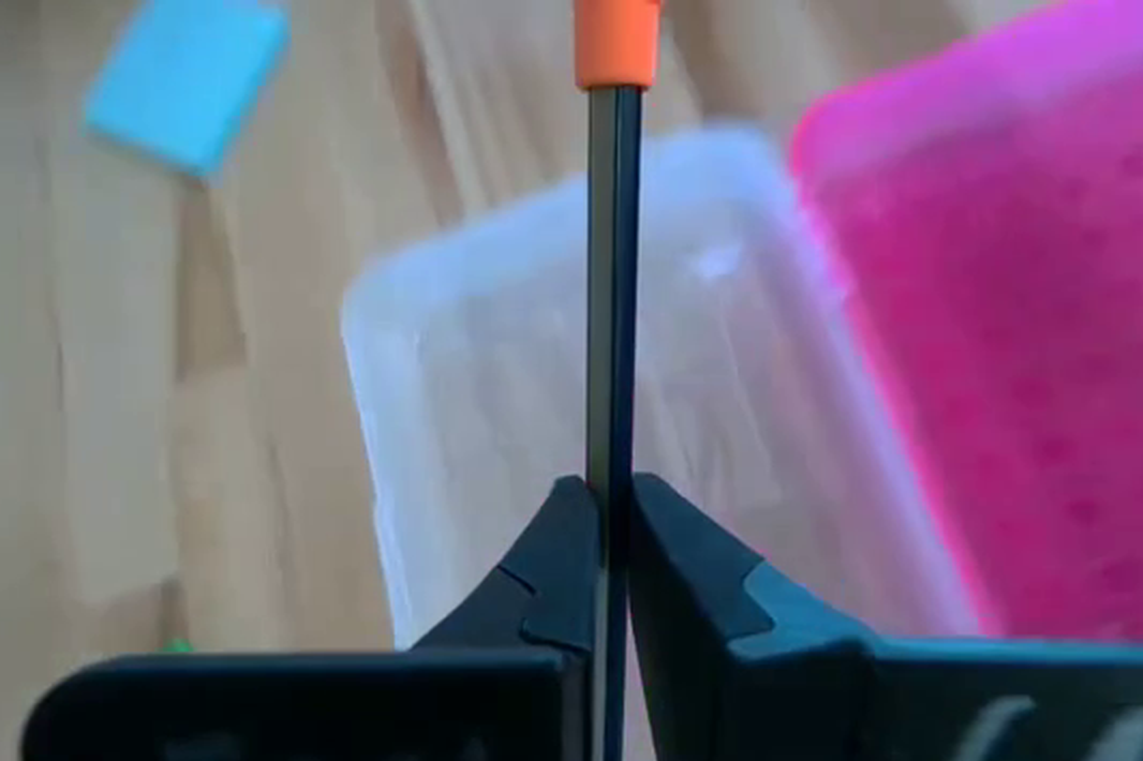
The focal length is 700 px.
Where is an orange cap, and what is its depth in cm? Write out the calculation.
Position in the image: (605, 56)
Opposite edges: (575, 43), (657, 43)
Size in pixels = 657 - 575 = 82 px
True size: about 1.0 cm
Distance from the camera = focal length * true size / size in pixels = 700 * 1.0 / 82 = 8.5 cm
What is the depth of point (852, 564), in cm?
19.2
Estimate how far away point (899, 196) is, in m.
0.210
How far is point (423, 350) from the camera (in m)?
0.240
